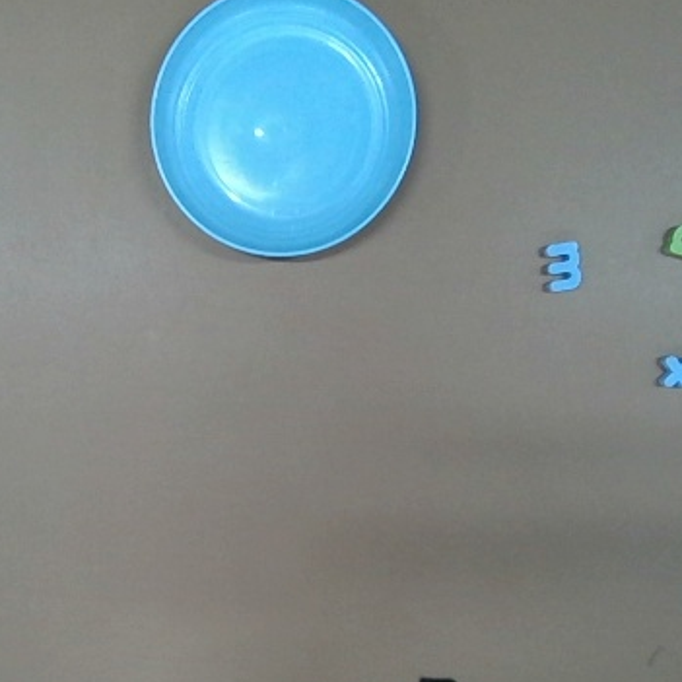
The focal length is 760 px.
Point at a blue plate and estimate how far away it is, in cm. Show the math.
Position in the image: (284, 96)
Opposite edges: (150, 118), (414, 118)
Apparent span = 414 - 150 = 264 px
True span ≈ 19.8 cm
Depth = focal length × true span / apparent span = 760 × 19.8 / 264 = 57.0 cm
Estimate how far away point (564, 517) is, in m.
0.62
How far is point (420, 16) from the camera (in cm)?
56.9
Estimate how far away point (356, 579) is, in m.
0.64
